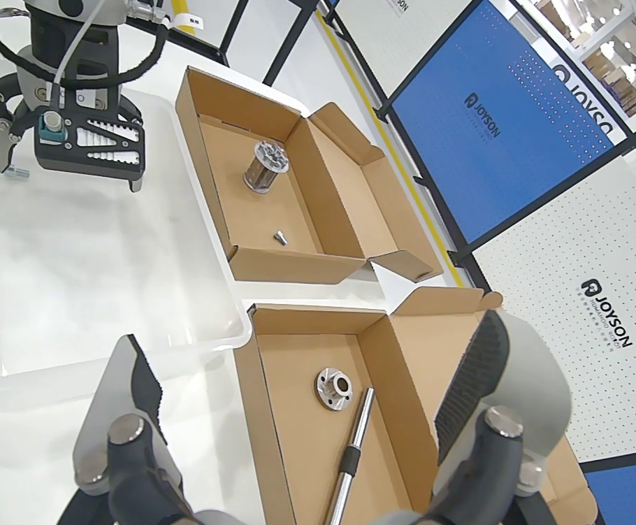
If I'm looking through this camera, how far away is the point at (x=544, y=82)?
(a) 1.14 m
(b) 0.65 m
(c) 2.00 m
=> (c) 2.00 m
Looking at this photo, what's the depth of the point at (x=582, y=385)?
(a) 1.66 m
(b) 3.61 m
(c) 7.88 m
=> (a) 1.66 m
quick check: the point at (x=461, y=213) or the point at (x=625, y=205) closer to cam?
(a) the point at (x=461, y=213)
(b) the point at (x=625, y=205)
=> (b) the point at (x=625, y=205)
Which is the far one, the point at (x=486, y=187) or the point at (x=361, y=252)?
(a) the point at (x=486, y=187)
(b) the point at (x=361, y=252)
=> (a) the point at (x=486, y=187)
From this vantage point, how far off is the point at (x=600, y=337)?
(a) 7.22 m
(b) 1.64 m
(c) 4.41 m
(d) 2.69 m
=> (b) 1.64 m
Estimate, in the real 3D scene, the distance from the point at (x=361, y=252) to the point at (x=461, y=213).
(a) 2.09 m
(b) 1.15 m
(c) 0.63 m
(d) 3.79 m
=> (a) 2.09 m
